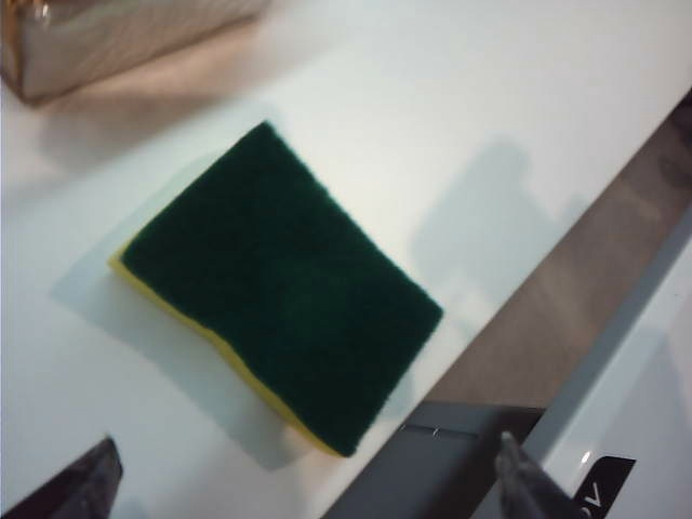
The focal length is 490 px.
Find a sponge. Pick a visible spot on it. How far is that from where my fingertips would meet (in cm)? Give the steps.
Where the fingertips would meet: at (307, 457), depth ≈ 9.5 cm
Sponge: at (253, 256), depth ≈ 16.3 cm
Ahead = object depth − fingertip depth = 16.3 − 9.5 = 6.8 cm
Right of the fingertips ≈ -2.5 cm
Down from the fingertips ≈ -3.9 cm
Straight-line distance = √(ahead² + right² + down²) = √(6.8² + (-2.5)² + (-3.9)²) = 8.2 cm
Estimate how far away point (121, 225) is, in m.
0.17
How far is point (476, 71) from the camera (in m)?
0.27
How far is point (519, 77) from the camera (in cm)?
28.1
